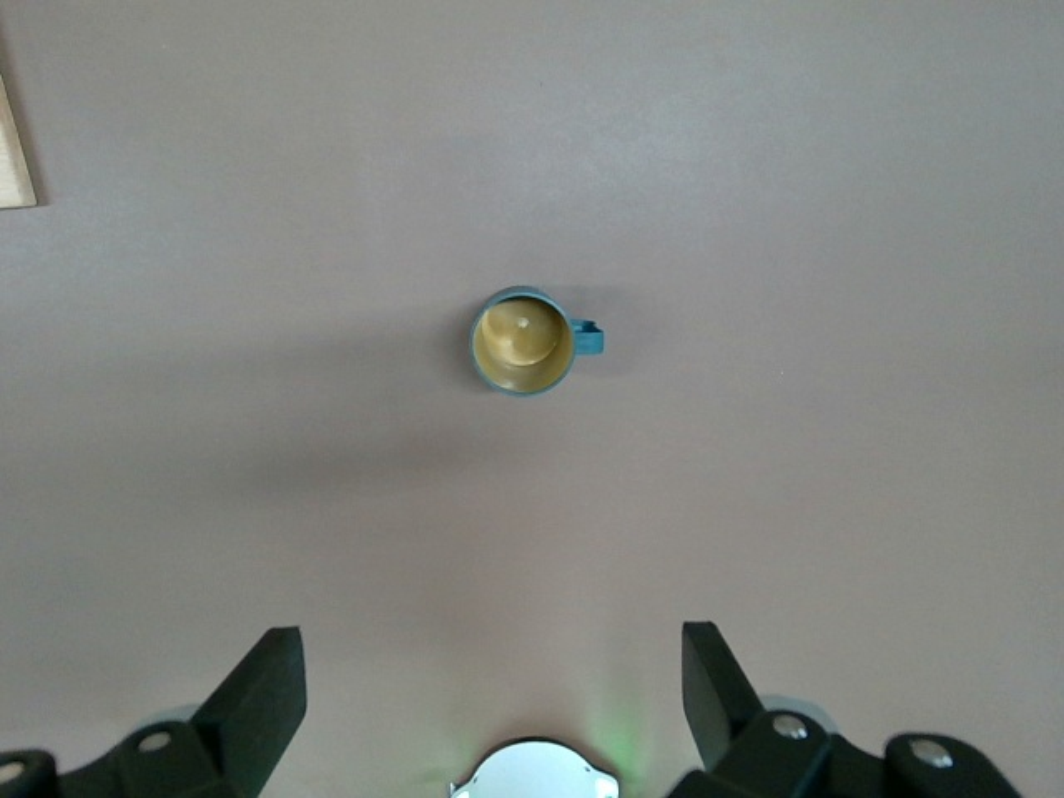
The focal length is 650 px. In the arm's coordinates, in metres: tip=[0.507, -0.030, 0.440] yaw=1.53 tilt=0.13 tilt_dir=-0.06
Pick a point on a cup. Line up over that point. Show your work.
Cup: at (526, 341)
Spot straight below the gripper: (520, 349)
Offset right in the image ≈ 0.005 m
Offset up in the image ≈ 0.007 m
Image right, in the arm's axes = (cos(yaw), sin(yaw)) = (cos(1.53), sin(1.53)) = (0.041, 0.999)
Image up, in the arm's axes = (-sin(yaw), cos(yaw)) = (-0.999, 0.041)
Move = offset right × image right + offset up × image up = 0.005 × (0.041, 0.999) + 0.007 × (-0.999, 0.041) = (-0.007, 0.005) m
New position = tip + move = (0.507, -0.030) + (-0.007, 0.005) = (0.500, -0.025) m
Distance to move = √((-0.007)² + 0.005²) = 0.009 m
Lined up to begin with (within 0.02 m)? 0.009 < 0.02, so yes
